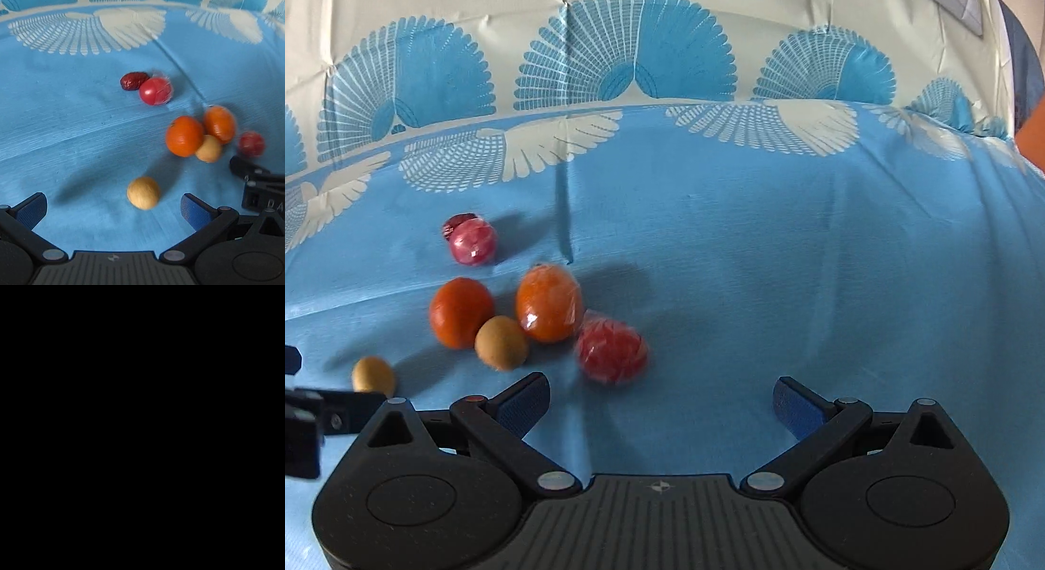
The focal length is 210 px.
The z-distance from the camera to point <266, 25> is 0.421 meters.
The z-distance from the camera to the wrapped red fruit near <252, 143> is 0.193 meters.
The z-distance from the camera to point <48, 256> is 0.055 meters.
